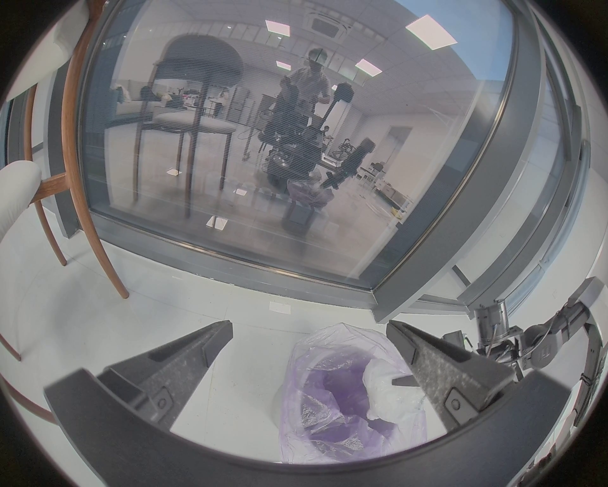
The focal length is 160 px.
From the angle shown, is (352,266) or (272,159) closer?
(272,159)

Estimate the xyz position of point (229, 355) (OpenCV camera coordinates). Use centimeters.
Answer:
(-20.8, 31.8, 38.5)

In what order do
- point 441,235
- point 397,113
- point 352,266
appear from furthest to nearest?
point 352,266, point 441,235, point 397,113

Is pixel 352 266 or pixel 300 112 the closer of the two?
pixel 300 112

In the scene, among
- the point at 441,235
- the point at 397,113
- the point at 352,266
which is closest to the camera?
the point at 397,113

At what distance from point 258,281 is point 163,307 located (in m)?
0.331

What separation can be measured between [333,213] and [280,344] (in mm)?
466

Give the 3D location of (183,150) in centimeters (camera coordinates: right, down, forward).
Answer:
(-36.3, -28.1, 38.8)

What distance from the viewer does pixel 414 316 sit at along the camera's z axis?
811 millimetres

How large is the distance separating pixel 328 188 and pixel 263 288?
16.36 inches

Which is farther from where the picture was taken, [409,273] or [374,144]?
[409,273]

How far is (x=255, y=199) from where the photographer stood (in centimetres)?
49.9

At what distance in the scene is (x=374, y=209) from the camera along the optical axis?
0.541 meters

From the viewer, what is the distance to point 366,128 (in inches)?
15.11

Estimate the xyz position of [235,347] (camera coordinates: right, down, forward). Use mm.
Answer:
(-200, 305, 412)

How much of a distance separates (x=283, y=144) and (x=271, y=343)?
59.4 cm

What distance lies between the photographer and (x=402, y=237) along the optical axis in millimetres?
601

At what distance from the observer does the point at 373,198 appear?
0.517m

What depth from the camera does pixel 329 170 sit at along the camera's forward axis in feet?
1.499

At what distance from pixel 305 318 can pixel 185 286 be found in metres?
0.448

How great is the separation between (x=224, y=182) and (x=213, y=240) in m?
0.229

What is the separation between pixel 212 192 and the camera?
18.65 inches

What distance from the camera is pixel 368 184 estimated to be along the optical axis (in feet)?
1.601
